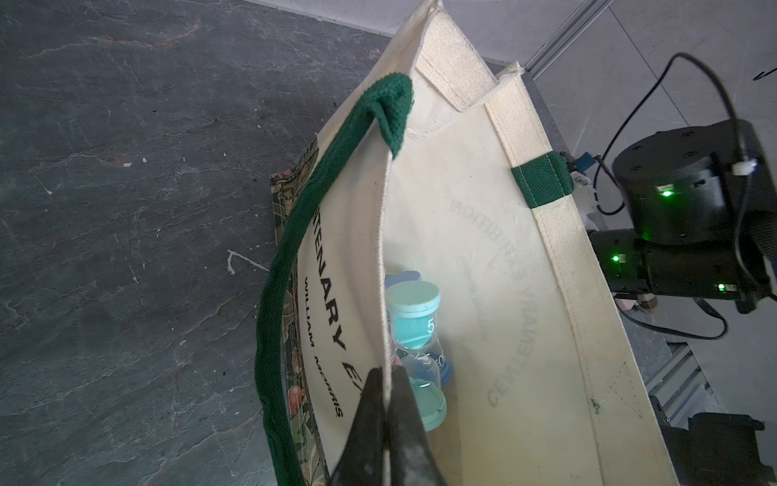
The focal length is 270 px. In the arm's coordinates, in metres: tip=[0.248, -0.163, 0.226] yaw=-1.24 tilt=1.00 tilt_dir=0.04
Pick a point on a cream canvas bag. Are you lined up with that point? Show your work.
Cream canvas bag: at (484, 251)
Where the gripper would land, going straight down: (300, 385)
Gap right in the image ≈ 0.134 m
Gap up in the image ≈ 0.104 m
Image right, in the arm's axes = (cos(yaw), sin(yaw)) = (cos(-1.24), sin(-1.24)) = (0.325, -0.946)
Image up, in the arm's axes = (-sin(yaw), cos(yaw)) = (0.946, 0.325)
Move = gap right × image right + gap up × image up = 0.134 × (0.325, -0.946) + 0.104 × (0.946, 0.325) = (0.142, -0.093) m
Target = tip + move = (0.248, -0.163) + (0.142, -0.093) = (0.390, -0.256) m
Length of the move = √(0.142² + (-0.093)²) = 0.170 m
Lined up (within 0.02 m)? 0.170 ≥ 0.02, so no
